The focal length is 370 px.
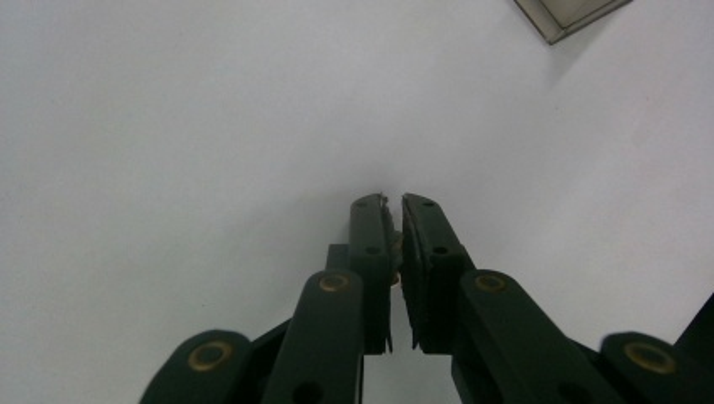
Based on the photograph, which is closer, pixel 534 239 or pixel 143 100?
pixel 143 100

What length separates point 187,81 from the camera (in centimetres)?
10.5

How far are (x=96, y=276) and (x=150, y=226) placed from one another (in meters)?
0.020

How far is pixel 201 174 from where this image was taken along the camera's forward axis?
0.105 metres

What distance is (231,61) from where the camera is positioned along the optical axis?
10.7cm

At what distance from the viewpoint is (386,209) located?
0.355 ft

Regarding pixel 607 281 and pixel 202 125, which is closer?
pixel 202 125

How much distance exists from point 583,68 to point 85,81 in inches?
6.20

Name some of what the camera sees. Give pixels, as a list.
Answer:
- box [573, 12]

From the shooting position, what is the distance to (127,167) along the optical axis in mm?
102

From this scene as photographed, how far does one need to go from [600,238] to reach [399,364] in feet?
0.275

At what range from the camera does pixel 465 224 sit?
0.394 ft

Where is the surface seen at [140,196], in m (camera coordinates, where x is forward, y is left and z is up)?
(0.102, 0.061, 0.002)

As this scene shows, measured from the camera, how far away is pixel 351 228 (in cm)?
8.5

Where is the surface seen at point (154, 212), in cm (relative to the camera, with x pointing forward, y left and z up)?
(10.3, 5.8, -0.3)

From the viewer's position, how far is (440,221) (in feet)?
0.285

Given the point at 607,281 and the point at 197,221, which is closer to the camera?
the point at 197,221
